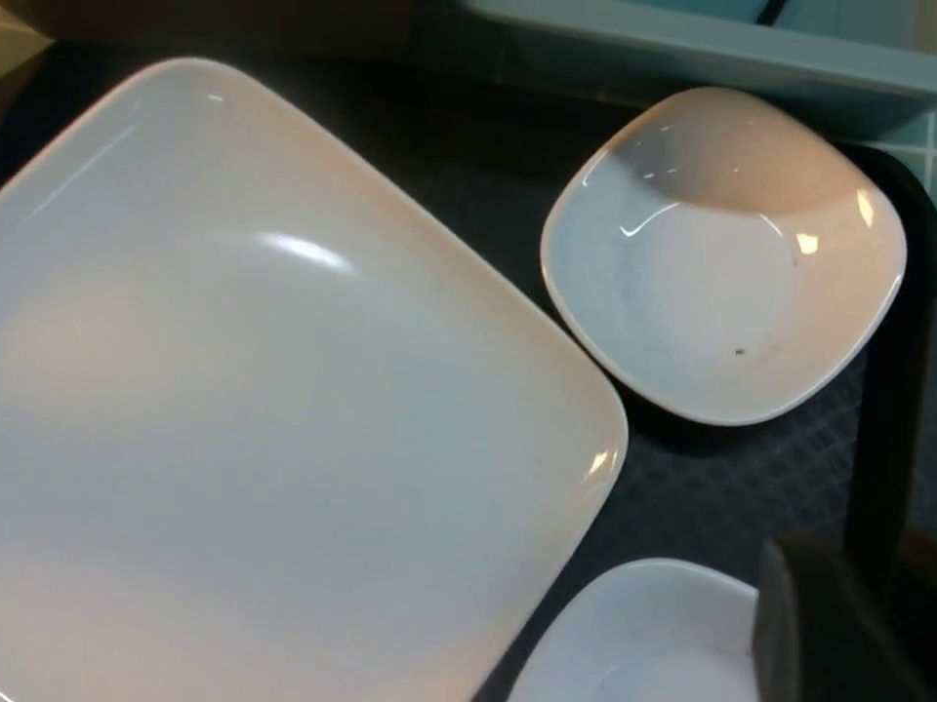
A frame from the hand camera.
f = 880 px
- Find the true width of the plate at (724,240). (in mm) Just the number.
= 125
